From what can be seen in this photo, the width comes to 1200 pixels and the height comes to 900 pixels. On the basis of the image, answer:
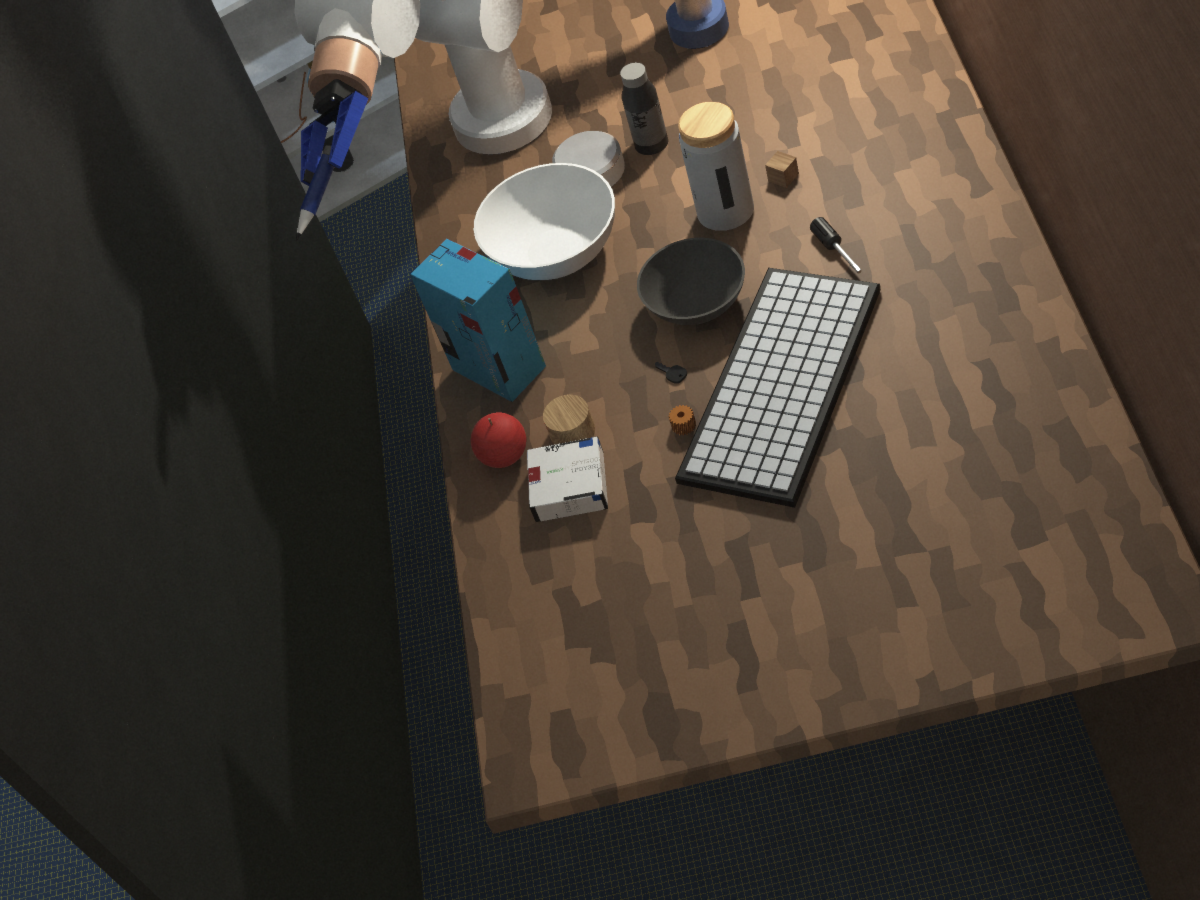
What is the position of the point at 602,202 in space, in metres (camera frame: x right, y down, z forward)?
(0.003, -0.292, 1.982)

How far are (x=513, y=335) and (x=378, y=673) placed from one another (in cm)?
96.9

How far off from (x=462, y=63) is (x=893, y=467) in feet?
2.486

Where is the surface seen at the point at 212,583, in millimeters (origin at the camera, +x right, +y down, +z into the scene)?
(-449, 155, 1943)

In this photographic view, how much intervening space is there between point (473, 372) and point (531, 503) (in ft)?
0.691

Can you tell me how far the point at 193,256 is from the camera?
2212 mm

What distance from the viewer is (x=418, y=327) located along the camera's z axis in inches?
128.87

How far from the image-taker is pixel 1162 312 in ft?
4.921

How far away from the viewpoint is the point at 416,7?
1951mm

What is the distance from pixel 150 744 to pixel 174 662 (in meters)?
0.138

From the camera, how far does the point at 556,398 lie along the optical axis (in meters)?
1.812

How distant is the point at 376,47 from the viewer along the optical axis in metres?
1.900

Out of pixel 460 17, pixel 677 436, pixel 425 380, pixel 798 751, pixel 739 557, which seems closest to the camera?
pixel 798 751

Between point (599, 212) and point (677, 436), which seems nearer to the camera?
point (677, 436)

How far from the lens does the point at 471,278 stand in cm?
176.7

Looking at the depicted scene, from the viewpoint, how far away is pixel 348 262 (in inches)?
135.04

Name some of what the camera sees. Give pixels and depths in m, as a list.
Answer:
- box [479, 319]: 1.761 m
- bowl [691, 280]: 1.915 m

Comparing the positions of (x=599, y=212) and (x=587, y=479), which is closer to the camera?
(x=587, y=479)
